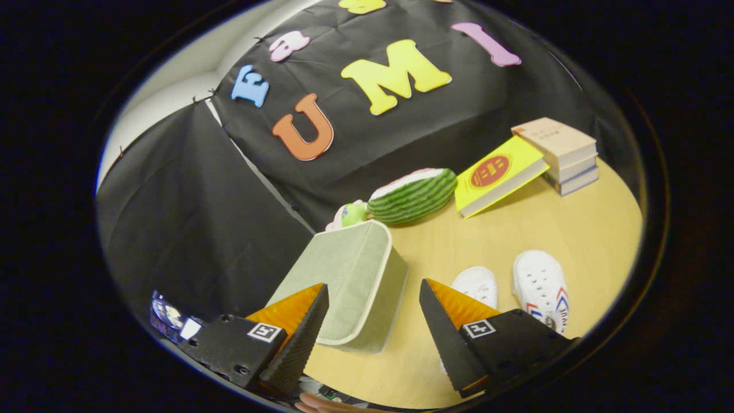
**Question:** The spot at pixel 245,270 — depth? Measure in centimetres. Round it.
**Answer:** 76 cm

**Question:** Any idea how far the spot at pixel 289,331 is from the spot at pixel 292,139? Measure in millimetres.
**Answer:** 884 mm

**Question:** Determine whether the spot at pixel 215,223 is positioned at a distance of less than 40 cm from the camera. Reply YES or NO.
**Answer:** NO

